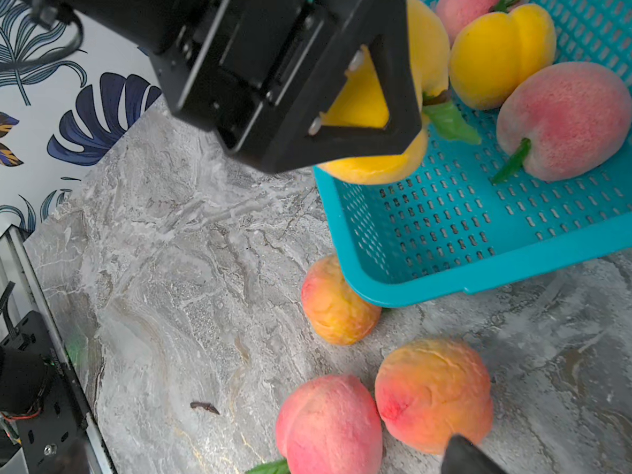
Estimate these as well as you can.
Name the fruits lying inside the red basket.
The basket is teal, not red; it holds peach-like fruits.
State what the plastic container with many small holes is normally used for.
It is normally used for holding or carrying items such as fruit.
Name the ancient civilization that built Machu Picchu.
Machu Picchu was built by the Inca civilization.
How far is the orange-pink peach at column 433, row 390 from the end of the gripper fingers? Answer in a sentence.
The orange-pink peach at column 433, row 390 lies roughly 16.0cm from the fingertips.
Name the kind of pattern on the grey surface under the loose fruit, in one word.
Marbled
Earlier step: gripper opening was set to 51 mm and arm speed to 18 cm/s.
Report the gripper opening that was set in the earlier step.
51 mm
